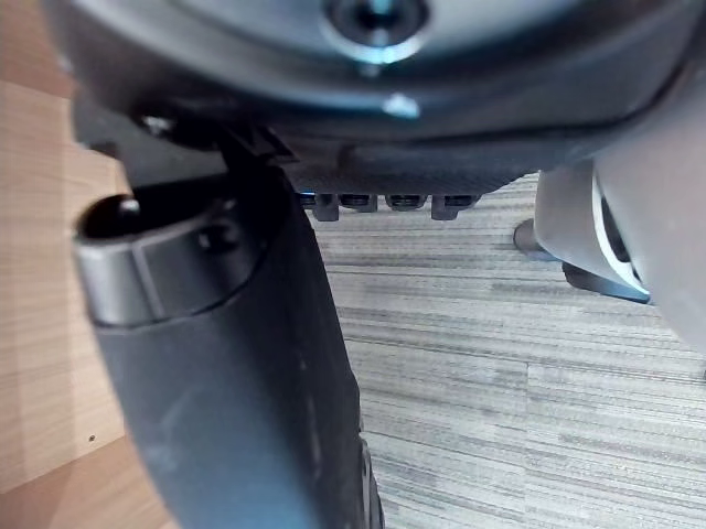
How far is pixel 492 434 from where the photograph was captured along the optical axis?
2.012 ft

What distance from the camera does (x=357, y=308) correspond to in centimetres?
71.4

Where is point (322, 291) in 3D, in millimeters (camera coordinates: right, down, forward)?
(-7, 4, 67)

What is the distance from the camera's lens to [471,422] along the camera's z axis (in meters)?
0.628

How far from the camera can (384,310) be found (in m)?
0.689

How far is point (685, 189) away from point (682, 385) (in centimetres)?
62.2

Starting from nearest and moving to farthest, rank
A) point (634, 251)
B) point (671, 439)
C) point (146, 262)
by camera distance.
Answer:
point (146, 262), point (634, 251), point (671, 439)

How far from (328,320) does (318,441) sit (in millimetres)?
22

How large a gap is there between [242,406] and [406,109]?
5.2 centimetres

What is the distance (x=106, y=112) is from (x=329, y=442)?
0.064 metres

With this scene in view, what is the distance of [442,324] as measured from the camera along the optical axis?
64.0 centimetres

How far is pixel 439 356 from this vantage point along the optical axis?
2.122 feet

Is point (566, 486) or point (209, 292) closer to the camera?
point (209, 292)

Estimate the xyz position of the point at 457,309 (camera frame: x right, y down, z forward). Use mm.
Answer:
(186, 74, 627)

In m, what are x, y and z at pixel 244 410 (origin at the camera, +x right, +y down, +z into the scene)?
(-0.017, 0.021, 0.051)

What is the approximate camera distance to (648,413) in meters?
0.515

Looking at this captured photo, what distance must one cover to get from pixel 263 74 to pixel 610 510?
2.569 ft

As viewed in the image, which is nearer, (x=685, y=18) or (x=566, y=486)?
(x=685, y=18)

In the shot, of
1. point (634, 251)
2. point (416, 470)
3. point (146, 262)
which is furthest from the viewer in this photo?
point (416, 470)

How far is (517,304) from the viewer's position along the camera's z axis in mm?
584

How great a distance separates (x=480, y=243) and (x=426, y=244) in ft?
0.324

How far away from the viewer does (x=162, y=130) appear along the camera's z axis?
0.148ft

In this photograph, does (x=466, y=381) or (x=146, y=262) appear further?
(x=466, y=381)
